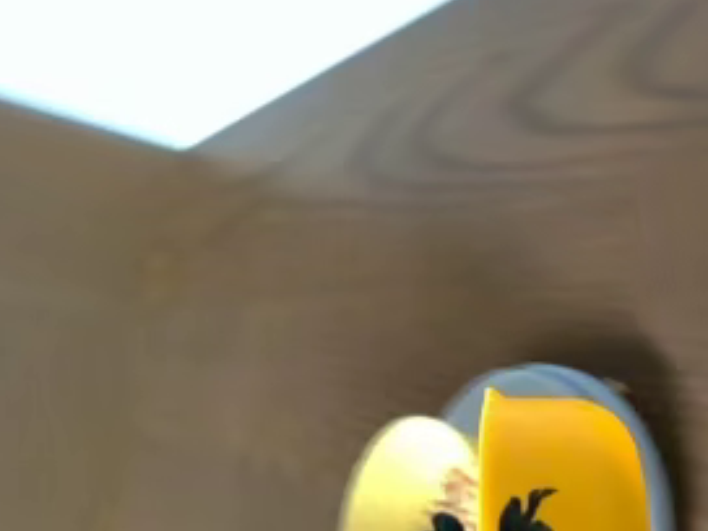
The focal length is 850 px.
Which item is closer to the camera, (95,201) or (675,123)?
(675,123)

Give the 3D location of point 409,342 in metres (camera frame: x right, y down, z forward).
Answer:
(0.037, 0.050, 0.547)

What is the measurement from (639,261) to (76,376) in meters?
0.834

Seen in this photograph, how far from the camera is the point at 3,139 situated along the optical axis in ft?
3.422

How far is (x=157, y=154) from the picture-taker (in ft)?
3.655

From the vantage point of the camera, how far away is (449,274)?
523 millimetres

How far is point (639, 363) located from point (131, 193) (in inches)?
33.21

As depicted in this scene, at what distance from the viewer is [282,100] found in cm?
85.4

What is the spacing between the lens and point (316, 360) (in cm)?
66.2

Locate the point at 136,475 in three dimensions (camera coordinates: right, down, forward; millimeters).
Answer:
(-247, 243, 1006)

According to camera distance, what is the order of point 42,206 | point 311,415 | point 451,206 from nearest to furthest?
point 451,206 → point 311,415 → point 42,206

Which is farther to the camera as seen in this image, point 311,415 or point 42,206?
point 42,206

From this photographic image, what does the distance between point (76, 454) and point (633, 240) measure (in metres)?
0.848

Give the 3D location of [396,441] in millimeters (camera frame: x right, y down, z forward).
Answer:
(20, 81, 386)

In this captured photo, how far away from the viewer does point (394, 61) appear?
0.655 meters

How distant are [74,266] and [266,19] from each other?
497mm

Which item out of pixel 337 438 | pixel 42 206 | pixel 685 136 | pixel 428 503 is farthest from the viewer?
pixel 42 206

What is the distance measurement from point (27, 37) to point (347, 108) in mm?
347

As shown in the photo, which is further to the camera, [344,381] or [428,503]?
[344,381]

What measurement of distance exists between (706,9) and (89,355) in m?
0.873

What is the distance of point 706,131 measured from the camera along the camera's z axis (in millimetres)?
364

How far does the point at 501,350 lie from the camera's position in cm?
46.1

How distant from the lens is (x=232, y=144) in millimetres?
966
